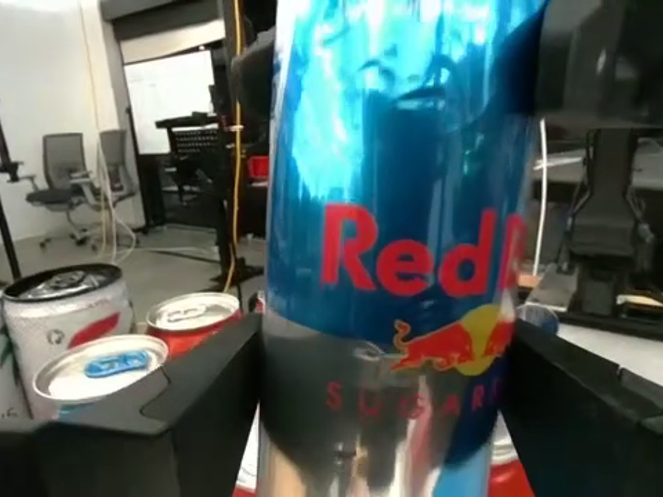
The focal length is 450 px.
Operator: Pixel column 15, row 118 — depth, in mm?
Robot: Depth: 3537 mm.
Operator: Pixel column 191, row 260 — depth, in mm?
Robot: Depth: 3670 mm.
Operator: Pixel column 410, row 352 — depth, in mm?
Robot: Depth: 75 mm.
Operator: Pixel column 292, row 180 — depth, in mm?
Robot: Depth: 77 mm.
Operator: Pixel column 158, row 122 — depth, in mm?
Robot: Depth: 2470 mm.
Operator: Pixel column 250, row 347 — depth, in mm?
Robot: Depth: 90 mm.
